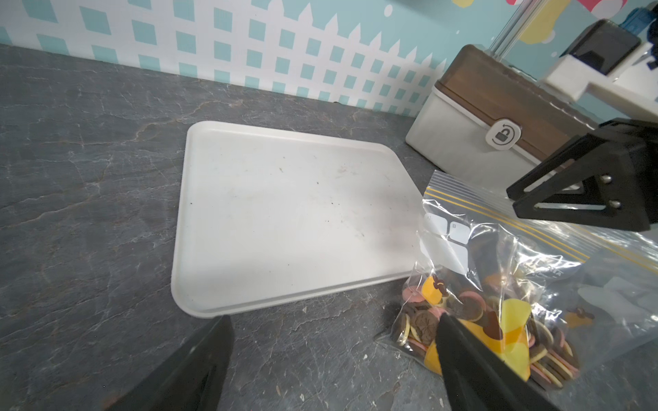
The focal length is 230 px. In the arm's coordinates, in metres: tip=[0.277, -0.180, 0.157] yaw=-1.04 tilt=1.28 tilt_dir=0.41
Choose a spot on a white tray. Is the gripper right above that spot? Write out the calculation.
White tray: pixel (300, 209)
Where the gripper would land: (268, 388)
Offset right in the picture ≈ 0.008 m
Offset up in the picture ≈ 0.185 m
Picture right, in the arm's axes = (cos(yaw), sin(yaw)) = (cos(-1.04), sin(-1.04)) = (0.506, -0.862)
Picture up, in the arm's axes = (-sin(yaw), cos(yaw)) = (0.862, 0.506)
Move = offset right × picture right + offset up × picture up = 0.008 × (0.506, -0.862) + 0.185 × (0.862, 0.506) = (0.164, 0.087) m
New position = tip + move = (0.277, -0.180) + (0.164, 0.087) = (0.441, -0.093) m
Distance to move = √(0.164² + 0.087²) = 0.186 m
Lined up (within 0.02 m)? 0.186 ≥ 0.02, so no
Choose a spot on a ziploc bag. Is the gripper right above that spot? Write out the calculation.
Ziploc bag: pixel (549, 287)
Where the gripper would land: (268, 388)
Offset right in the picture ≈ 0.294 m
Offset up in the picture ≈ 0.088 m
Picture right, in the arm's axes = (cos(yaw), sin(yaw)) = (cos(-1.04), sin(-1.04)) = (0.506, -0.862)
Picture up, in the arm's axes = (-sin(yaw), cos(yaw)) = (0.862, 0.506)
Move = offset right × picture right + offset up × picture up = 0.294 × (0.506, -0.862) + 0.088 × (0.862, 0.506) = (0.225, -0.209) m
New position = tip + move = (0.277, -0.180) + (0.225, -0.209) = (0.502, -0.389) m
Distance to move = √(0.225² + (-0.209)²) = 0.307 m
Lined up (within 0.02 m)? 0.307 ≥ 0.02, so no
